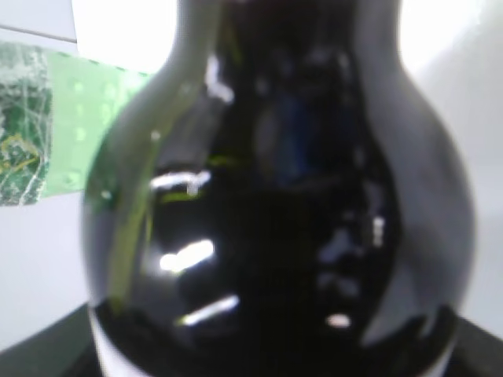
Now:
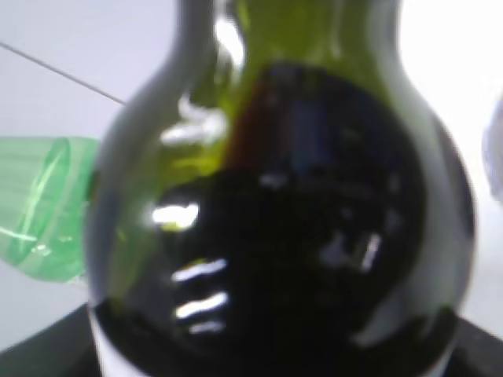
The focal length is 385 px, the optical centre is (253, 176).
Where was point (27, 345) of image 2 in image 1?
on the gripper
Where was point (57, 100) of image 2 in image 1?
out of view
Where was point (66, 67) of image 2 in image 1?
out of view
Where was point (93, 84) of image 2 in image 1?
out of view
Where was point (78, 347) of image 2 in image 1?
on the gripper
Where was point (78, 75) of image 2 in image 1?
out of view
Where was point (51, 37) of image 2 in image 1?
out of view
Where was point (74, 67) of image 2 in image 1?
out of view
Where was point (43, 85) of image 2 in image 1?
out of view
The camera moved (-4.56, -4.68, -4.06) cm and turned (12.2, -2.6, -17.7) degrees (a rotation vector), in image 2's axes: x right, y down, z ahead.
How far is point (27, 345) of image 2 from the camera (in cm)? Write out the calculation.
Match in image 1: it moves with the camera, so can't triangulate
Depth by eye ~ 7.0 cm
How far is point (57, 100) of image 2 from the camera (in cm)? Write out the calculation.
Match in image 1: out of view, so can't triangulate
Depth by eye ~ 36.4 cm
